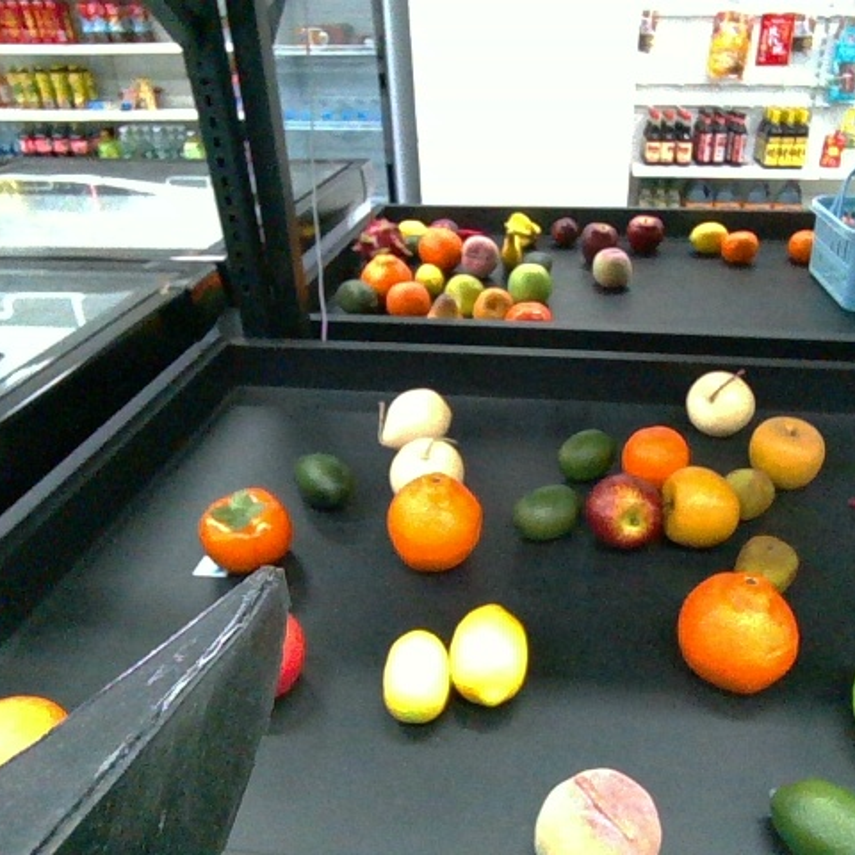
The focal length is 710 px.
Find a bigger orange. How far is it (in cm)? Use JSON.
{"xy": [740, 631], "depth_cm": 59.2}
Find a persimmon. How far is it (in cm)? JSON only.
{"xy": [243, 528], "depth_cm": 71.8}
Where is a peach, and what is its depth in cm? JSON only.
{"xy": [597, 818], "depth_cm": 46.1}
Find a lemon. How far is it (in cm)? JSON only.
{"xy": [490, 654], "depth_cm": 59.2}
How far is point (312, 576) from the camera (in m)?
0.752
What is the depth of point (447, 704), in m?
0.615
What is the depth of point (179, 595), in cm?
72.5
